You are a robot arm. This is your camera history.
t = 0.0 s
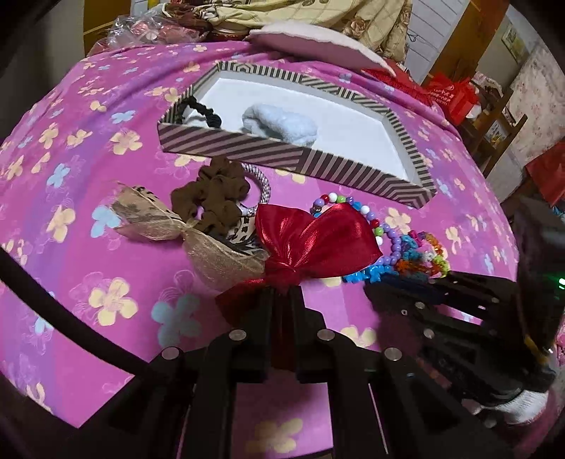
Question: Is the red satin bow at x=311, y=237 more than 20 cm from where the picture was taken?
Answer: no

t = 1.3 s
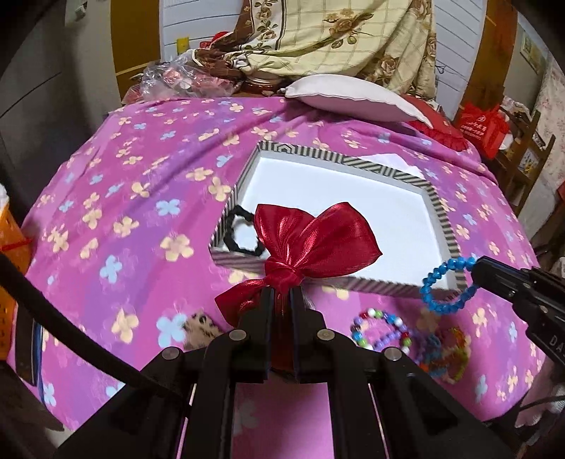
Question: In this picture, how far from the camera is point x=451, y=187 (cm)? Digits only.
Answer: 41.1

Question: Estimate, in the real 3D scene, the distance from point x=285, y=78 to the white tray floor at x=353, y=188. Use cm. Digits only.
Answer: 64.2

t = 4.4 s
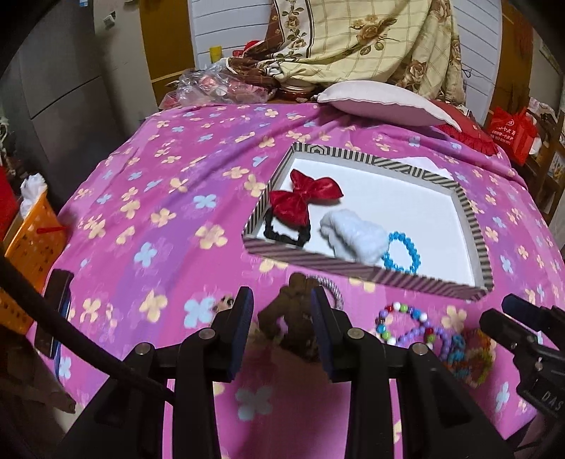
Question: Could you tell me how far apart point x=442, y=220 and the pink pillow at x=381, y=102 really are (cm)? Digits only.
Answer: 32.7

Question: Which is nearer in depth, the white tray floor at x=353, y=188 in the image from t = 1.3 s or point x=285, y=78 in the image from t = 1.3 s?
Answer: white tray floor at x=353, y=188 in the image from t = 1.3 s

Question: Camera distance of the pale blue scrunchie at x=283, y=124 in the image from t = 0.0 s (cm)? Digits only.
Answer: 18.5

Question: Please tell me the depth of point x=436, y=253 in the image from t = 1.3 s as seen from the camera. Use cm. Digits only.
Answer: 28.0

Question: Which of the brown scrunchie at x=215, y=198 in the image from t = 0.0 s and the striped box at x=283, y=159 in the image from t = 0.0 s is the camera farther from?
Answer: striped box

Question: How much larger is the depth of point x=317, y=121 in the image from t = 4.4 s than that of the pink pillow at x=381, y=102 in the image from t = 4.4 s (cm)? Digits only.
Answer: 9.6

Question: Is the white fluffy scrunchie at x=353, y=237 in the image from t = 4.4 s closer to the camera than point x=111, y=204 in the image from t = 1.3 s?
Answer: yes

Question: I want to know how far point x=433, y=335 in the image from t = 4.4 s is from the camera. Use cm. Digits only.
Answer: 17.2

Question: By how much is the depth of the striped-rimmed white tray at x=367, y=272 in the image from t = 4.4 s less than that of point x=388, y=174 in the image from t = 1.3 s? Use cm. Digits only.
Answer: 13.3

